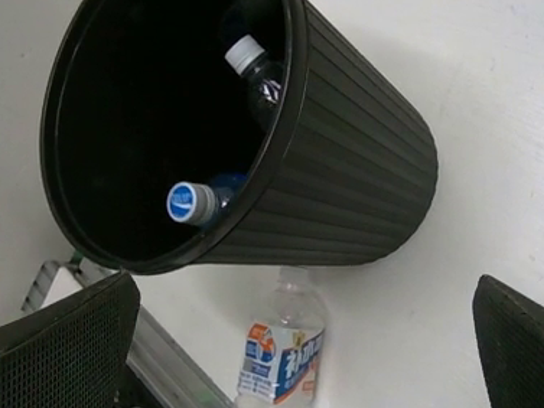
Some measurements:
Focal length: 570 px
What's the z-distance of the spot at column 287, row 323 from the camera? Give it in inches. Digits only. 21.0
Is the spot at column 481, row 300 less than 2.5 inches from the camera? No
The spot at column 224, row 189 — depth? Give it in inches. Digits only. 18.0
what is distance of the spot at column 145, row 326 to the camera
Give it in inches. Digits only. 30.0
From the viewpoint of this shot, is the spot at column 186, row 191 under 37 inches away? Yes
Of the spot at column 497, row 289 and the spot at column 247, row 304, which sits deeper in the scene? spot at column 247, row 304
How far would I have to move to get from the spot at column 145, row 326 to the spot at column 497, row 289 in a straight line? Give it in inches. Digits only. 27.1
